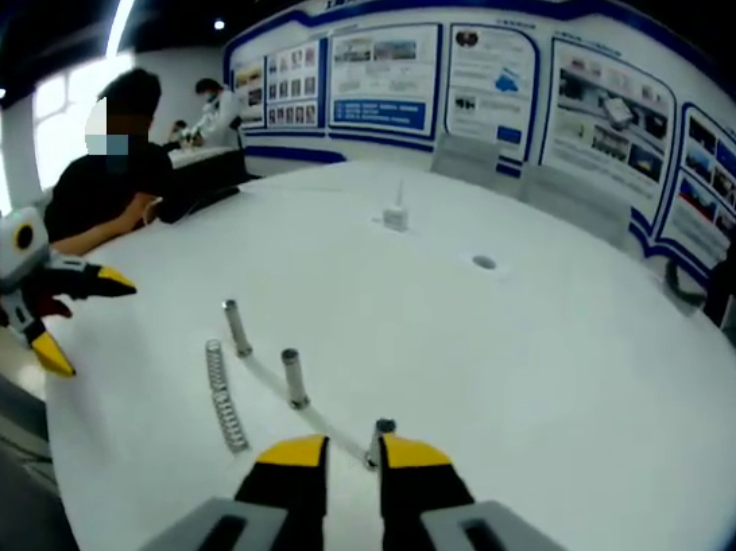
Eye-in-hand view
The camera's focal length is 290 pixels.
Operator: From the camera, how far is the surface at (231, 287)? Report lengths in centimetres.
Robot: 32.1 centimetres, roughly.
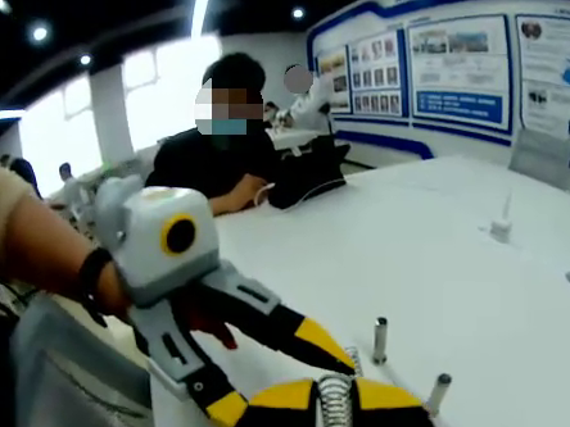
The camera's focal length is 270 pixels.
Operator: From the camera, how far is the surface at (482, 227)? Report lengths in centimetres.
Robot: 42.4 centimetres, roughly.
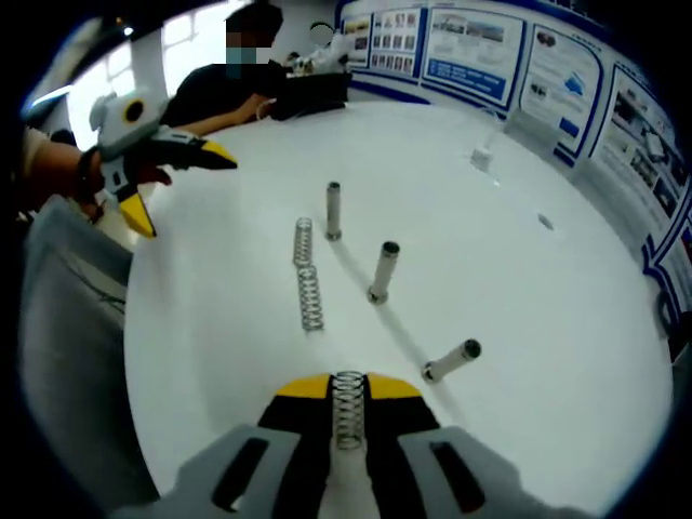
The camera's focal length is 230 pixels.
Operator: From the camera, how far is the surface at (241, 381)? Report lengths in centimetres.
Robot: 13.2 centimetres, roughly.
